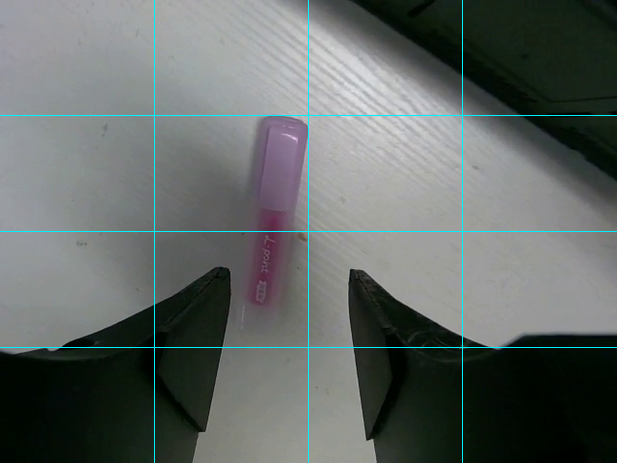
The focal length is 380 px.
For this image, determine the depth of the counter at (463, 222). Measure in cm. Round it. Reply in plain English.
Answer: The z-distance from the camera to the counter at (463, 222) is 21 cm.
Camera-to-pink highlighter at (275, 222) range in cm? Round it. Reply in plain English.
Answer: The camera is separated from the pink highlighter at (275, 222) by 19 cm.
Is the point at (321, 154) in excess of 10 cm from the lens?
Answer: yes
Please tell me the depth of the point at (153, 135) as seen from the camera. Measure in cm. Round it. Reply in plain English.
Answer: The camera's distance to the point at (153, 135) comes out to 19 cm.
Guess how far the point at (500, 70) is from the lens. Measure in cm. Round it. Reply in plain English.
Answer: The camera sees the point at (500, 70) at a depth of 16 cm.
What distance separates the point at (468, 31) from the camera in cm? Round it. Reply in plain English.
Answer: In camera coordinates, the point at (468, 31) has a depth of 15 cm.
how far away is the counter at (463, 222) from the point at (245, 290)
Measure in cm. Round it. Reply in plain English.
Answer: The segment joining the point at (245, 290) and the counter at (463, 222) has a length of 13 cm.
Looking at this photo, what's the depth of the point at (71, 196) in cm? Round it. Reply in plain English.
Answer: The point at (71, 196) lies at roughly 20 cm from the camera.
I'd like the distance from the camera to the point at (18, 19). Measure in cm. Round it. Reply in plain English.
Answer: The point at (18, 19) is at a depth of 17 cm.
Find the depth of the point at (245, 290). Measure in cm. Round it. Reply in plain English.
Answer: The point at (245, 290) lies at roughly 21 cm from the camera.
